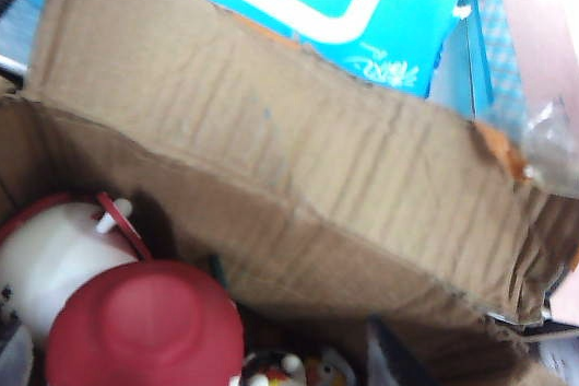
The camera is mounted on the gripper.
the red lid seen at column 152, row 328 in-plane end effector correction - 2.3 centimeters left, then 5.8 centimeters down.
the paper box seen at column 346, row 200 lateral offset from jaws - 4.2 centimeters right.
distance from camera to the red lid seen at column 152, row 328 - 16.2 centimeters.
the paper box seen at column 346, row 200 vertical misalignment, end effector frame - 3.0 centimeters down.
